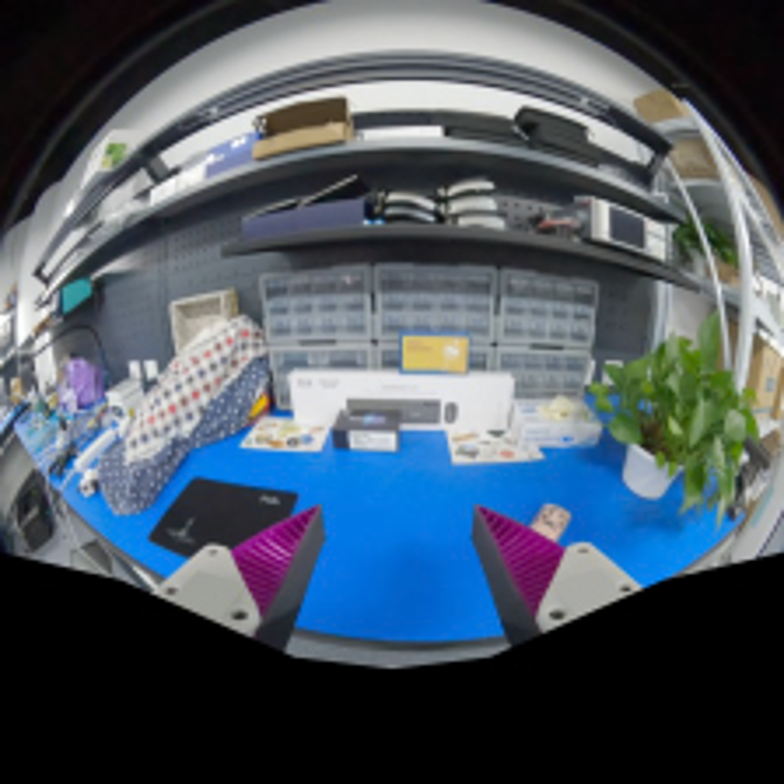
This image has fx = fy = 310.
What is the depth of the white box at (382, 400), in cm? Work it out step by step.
Physical size ≈ 53.1 cm
Edge pixels: (292, 400), (509, 400)
Size in pixels = 509 - 292 = 217 px
Depth = focal length * physical size / size in pixels = 310 * 53.1 / 217 = 75.9 cm
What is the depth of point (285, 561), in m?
0.099
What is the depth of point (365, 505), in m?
0.509
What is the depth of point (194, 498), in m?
0.487
